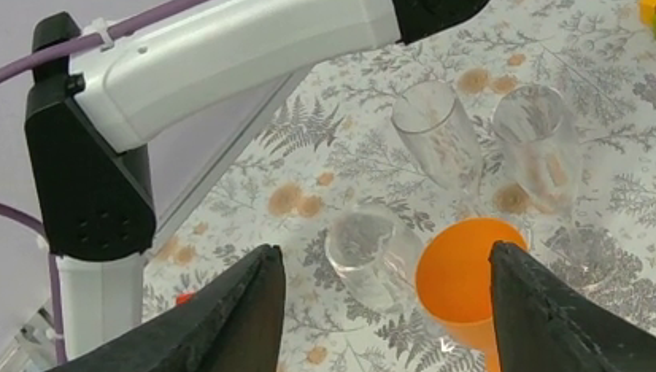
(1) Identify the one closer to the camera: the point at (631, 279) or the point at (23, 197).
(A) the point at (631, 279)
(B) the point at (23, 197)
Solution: (A)
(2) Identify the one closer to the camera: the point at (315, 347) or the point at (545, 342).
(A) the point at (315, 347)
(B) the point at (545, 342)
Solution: (B)
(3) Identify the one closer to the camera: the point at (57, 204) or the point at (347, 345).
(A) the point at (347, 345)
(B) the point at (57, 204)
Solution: (B)
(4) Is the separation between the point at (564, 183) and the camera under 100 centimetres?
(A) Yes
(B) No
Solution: (A)
